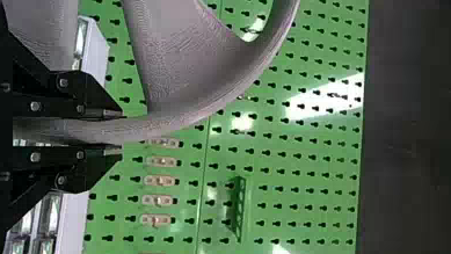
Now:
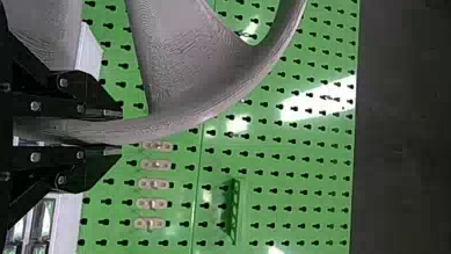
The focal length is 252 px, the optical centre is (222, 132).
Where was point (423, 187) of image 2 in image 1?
[432, 187]
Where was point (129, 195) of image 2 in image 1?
[134, 191]
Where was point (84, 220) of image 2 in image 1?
[90, 216]
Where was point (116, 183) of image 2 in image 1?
[122, 180]
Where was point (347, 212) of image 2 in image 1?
[353, 211]
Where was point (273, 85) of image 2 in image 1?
[279, 82]
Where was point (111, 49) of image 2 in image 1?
[118, 45]
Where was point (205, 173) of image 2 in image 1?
[211, 170]
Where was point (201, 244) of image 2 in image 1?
[206, 241]
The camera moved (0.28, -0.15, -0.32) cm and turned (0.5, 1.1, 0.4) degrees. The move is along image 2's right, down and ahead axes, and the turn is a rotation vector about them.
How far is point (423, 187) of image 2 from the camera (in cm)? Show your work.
Match in image 1: (432, 187)
Lens distortion: small
Corrected for the turn = (432, 187) rotated by (-0.5, -1.1, -0.4) degrees = (425, 187)
Shift in x = 425 - 423 = 2 px, too small to triangulate
Estimated depth ~ 93.6 cm
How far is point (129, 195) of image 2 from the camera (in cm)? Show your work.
Match in image 1: (134, 191)
Lens distortion: small
Corrected for the turn = (134, 191) rotated by (-0.5, -1.1, -0.4) degrees = (129, 194)
Shift in y = 194 - 195 = -1 px, too small to triangulate
Estimated depth ~ 63.0 cm
